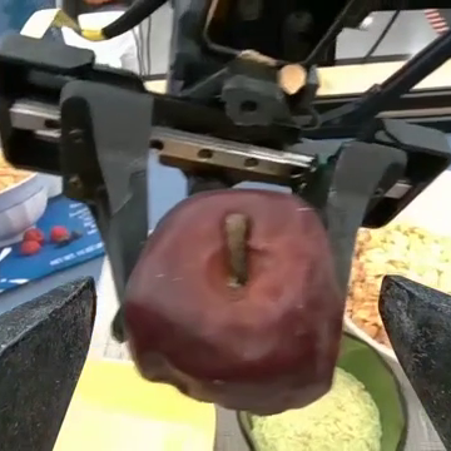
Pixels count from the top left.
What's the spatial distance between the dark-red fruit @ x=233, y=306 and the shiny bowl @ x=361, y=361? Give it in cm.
17.8 cm

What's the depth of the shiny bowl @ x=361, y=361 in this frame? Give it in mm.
240 mm

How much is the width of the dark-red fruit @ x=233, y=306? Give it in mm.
55 mm

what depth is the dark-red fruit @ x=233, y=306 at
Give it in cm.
9.6 cm

